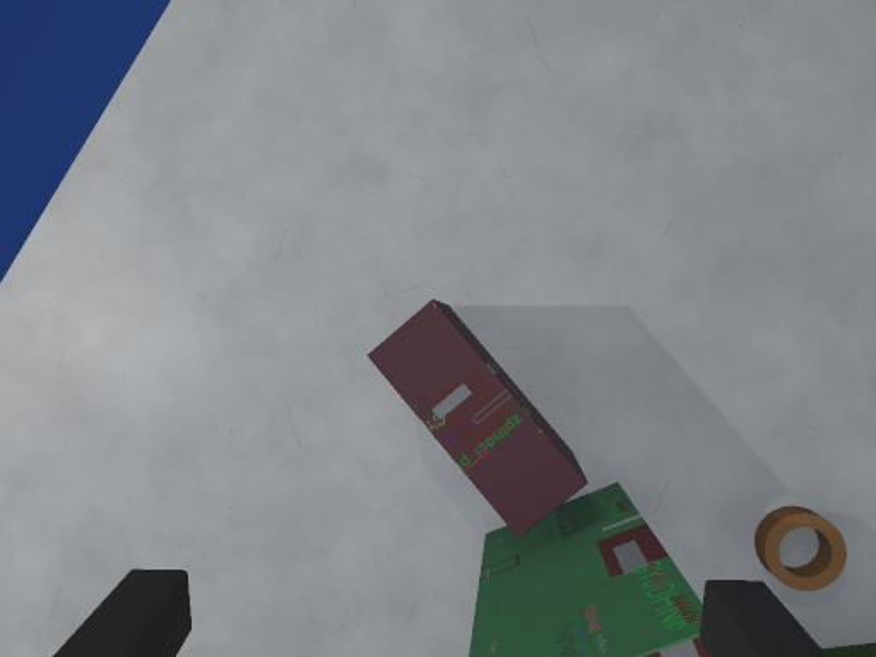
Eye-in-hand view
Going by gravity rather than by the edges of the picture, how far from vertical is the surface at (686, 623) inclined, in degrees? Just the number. 0
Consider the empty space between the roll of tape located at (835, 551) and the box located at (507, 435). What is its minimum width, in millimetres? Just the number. 130
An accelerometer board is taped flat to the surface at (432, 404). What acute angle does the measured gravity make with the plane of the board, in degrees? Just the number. 90
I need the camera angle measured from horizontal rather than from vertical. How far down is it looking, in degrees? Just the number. 84
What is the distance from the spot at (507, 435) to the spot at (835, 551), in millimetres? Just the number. 234
